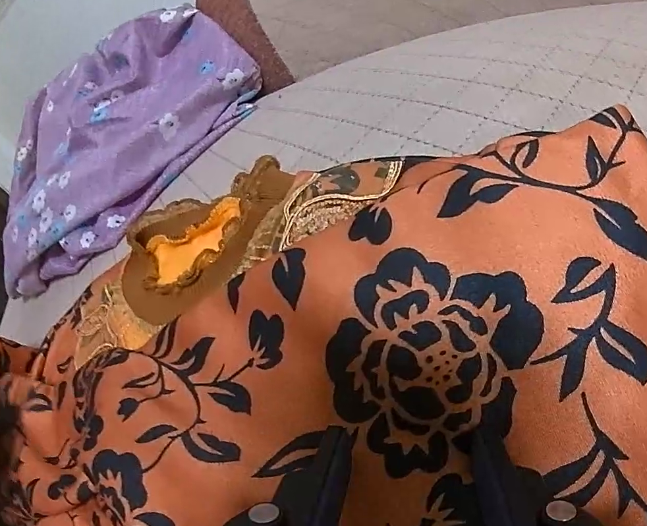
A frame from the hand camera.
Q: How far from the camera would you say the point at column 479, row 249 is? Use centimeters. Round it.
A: The point at column 479, row 249 sits 13cm from the camera.
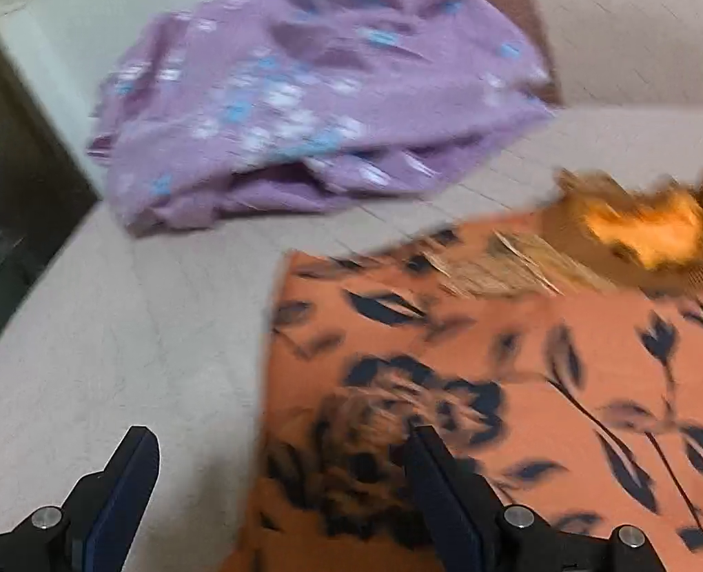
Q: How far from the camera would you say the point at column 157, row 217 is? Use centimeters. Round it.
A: The point at column 157, row 217 sits 35cm from the camera.
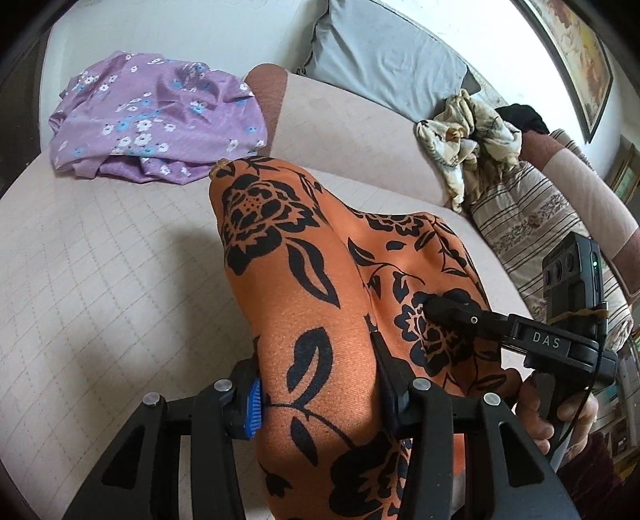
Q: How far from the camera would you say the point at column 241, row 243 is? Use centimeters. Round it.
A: The point at column 241, row 243 sits 12cm from the camera.
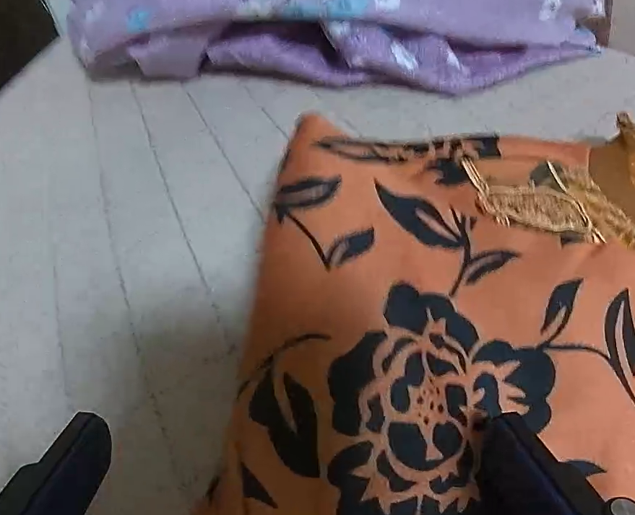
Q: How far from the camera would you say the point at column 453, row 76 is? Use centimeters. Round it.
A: The point at column 453, row 76 sits 25cm from the camera.
